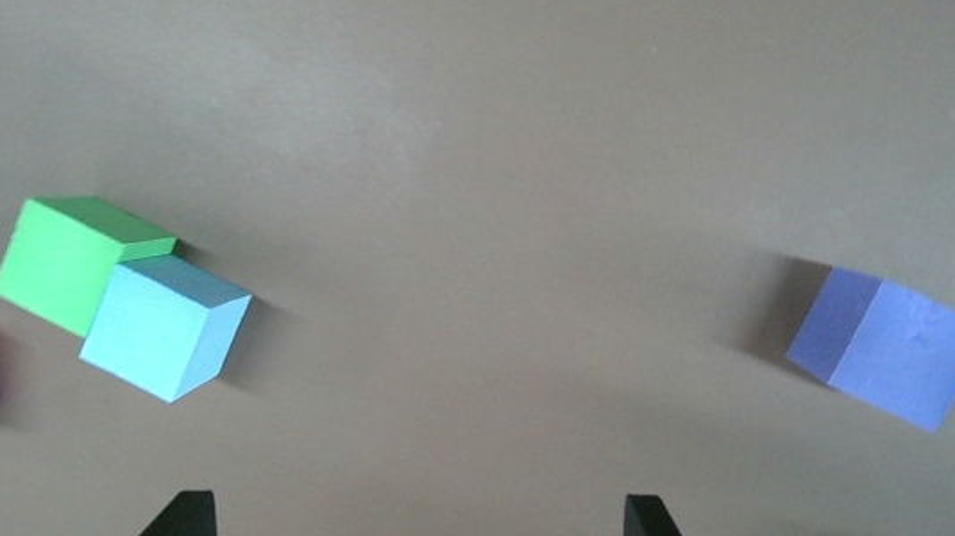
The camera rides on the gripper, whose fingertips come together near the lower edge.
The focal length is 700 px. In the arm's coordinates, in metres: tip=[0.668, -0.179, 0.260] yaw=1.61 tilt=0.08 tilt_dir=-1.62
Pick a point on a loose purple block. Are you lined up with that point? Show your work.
Loose purple block: at (893, 351)
Where the gripper would land: (483, 338)
Offset right in the image ≈ 0.210 m
Offset up in the image ≈ 0.003 m
Image right, in the arm's axes = (cos(yaw), sin(yaw)) = (cos(1.61), sin(1.61)) = (-0.039, 0.999)
Image up, in the arm's axes = (-sin(yaw), cos(yaw)) = (-0.999, -0.039)
Move = offset right · image right + offset up · image up = 0.210 · (-0.039, 0.999) + 0.003 · (-0.999, -0.039) = (-0.011, 0.210) m
New position = tip + move = (0.668, -0.179) + (-0.011, 0.210) = (0.657, 0.031) m
Length of the move = √((-0.011)² + 0.210²) = 0.210 m
Lined up (within 0.02 m)? 0.210 ≥ 0.02, so no
